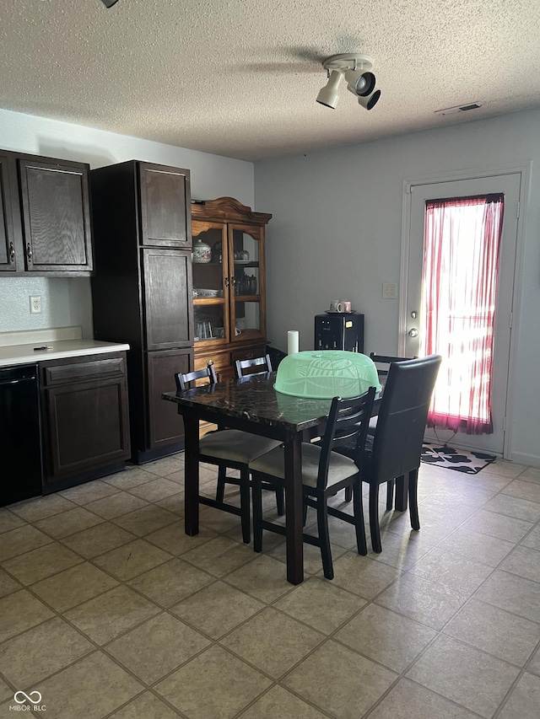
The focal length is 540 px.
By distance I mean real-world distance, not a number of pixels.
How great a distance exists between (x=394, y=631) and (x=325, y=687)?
16.0 inches

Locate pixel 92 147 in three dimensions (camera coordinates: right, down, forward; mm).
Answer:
(-1308, -1565, 4008)

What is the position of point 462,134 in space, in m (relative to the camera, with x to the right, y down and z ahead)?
(1.39, -1.63, 3.93)

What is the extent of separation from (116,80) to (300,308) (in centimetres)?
261

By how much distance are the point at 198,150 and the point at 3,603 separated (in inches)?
150

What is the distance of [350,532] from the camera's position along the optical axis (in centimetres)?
289

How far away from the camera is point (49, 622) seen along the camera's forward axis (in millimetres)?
2166

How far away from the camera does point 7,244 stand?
10.9 ft

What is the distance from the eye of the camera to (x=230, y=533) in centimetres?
288

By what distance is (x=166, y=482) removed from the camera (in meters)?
3.64

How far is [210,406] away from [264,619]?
917 millimetres

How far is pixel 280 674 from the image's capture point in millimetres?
1862

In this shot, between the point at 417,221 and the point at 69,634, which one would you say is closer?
the point at 69,634

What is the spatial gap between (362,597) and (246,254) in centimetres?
331

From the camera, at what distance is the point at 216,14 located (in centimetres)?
226

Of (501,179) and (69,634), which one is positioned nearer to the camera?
(69,634)

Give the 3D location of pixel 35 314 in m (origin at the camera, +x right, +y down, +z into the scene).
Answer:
(-1.64, -0.31, 3.79)

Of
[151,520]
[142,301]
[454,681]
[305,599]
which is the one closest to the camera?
[454,681]

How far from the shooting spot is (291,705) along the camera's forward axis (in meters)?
1.73

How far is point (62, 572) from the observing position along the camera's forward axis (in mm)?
2529

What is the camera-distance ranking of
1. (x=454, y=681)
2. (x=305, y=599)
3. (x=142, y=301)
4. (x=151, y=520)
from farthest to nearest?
(x=142, y=301)
(x=151, y=520)
(x=305, y=599)
(x=454, y=681)

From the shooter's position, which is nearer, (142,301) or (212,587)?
(212,587)

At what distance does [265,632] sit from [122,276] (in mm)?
2604
